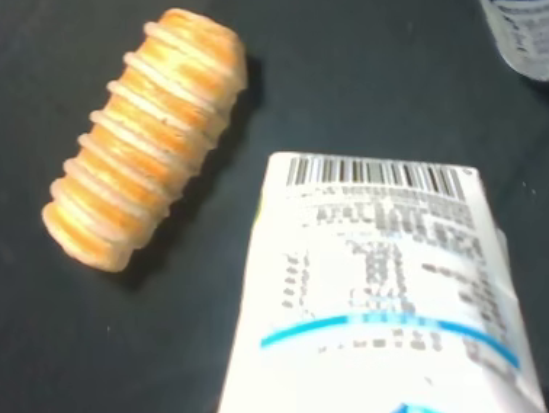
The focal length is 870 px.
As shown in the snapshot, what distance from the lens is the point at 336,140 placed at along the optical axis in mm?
435

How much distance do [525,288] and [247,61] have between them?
0.177 m

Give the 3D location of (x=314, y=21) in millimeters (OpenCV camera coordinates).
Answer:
(20, -93, 438)

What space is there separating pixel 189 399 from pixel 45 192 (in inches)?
5.25

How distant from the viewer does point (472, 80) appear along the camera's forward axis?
0.425m

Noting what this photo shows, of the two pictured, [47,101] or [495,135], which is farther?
[47,101]

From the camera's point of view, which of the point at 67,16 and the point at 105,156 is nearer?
the point at 105,156

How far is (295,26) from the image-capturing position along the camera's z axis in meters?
0.440

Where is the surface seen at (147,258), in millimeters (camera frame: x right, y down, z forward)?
(-65, 26, 454)

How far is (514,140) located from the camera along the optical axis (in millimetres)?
423

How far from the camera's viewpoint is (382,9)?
0.431 meters

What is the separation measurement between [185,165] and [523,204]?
16.6cm

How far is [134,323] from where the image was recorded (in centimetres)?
45.5

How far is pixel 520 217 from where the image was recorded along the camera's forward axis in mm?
419

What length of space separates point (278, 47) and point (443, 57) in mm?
83

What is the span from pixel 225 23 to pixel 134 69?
2.17 inches

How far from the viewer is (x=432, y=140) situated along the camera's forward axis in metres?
0.428

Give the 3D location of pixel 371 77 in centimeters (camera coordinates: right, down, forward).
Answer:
(4.8, -6.4, 43.2)

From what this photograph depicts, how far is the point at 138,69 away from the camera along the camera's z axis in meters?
0.424

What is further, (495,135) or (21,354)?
(21,354)

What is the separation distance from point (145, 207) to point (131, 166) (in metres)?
0.021
